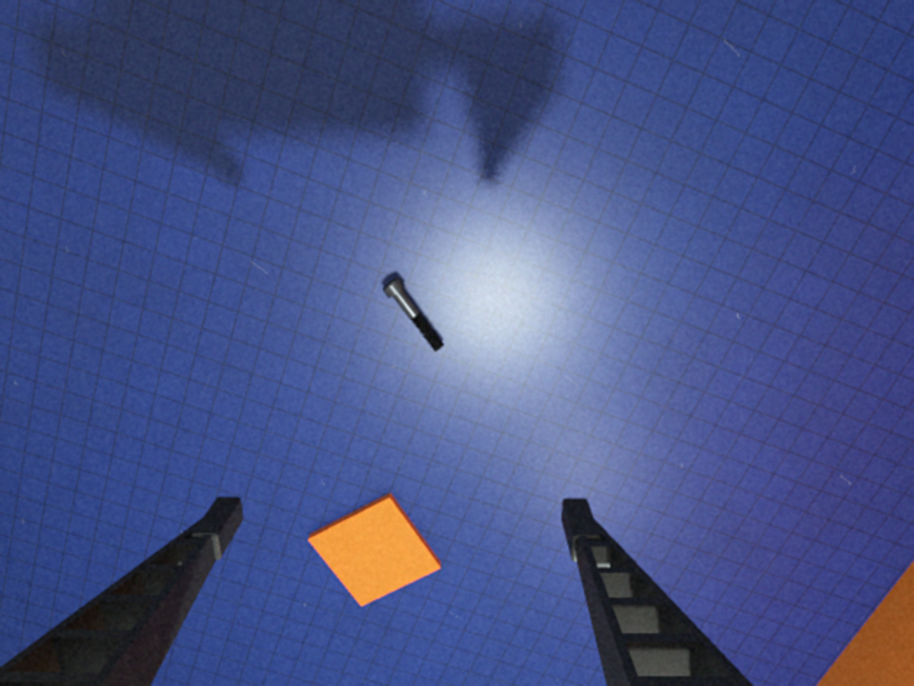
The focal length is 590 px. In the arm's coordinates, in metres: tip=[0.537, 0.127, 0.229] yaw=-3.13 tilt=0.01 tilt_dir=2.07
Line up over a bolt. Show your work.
Bolt: at (412, 312)
Spot straight below the gripper: (432, 306)
Gap right in the picture ≈ -0.012 m
Gap up in the picture ≈ 0.000 m
Picture right, in the arm's axes = (cos(yaw), sin(yaw)) = (cos(-3.13), sin(-3.13)) = (-1.000, -0.012)
Picture up, in the arm's axes = (-sin(yaw), cos(yaw)) = (0.012, -1.000)
Move = gap right × picture right + gap up × picture up = -0.012 × (-1.000, -0.012) + 0.000 × (0.012, -1.000) = (0.012, 0.000) m
New position = tip + move = (0.537, 0.127) + (0.012, 0.000) = (0.549, 0.127) m
Length of the move = √(0.012² + 0.000²) = 0.012 m
Lined up before the move (within 0.02 m)? 0.012 < 0.02, so yes
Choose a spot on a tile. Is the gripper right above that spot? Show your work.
Tile: at (374, 549)
Spot straight below the gripper: (432, 306)
Gap right in the picture ≈ -0.042 m
Gap up in the picture ≈ -0.171 m
Picture right, in the arm's axes = (cos(yaw), sin(yaw)) = (cos(-3.13), sin(-3.13)) = (-1.000, -0.012)
Picture up, in the arm's axes = (-sin(yaw), cos(yaw)) = (0.012, -1.000)
Move = gap right × picture right + gap up × picture up = -0.042 × (-1.000, -0.012) + (-0.171) × (0.012, -1.000) = (0.040, 0.172) m
New position = tip + move = (0.537, 0.127) + (0.040, 0.172) = (0.577, 0.299) m
Length of the move = √(0.040² + 0.172²) = 0.177 m
Lined up (within 0.02 m)? 0.177 ≥ 0.02, so no
